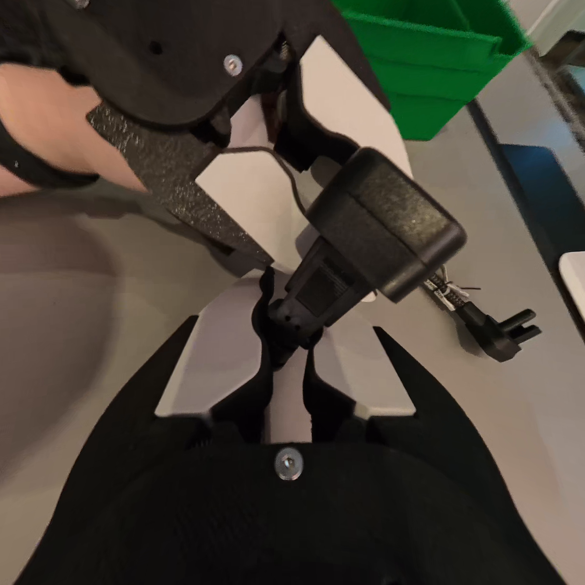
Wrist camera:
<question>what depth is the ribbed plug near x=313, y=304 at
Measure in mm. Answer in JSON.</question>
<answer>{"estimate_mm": 84}</answer>
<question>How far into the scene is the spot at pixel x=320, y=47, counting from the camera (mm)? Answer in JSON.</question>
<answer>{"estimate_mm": 92}</answer>
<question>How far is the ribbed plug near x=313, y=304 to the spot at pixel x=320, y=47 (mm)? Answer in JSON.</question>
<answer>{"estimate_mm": 96}</answer>
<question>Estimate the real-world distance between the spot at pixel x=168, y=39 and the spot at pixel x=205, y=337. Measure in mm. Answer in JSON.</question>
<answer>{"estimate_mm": 94}</answer>
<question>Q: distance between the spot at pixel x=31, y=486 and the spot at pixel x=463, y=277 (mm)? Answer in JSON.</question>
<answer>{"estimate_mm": 360}</answer>
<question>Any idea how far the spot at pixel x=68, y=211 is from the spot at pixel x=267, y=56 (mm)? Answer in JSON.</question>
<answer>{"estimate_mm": 197}</answer>
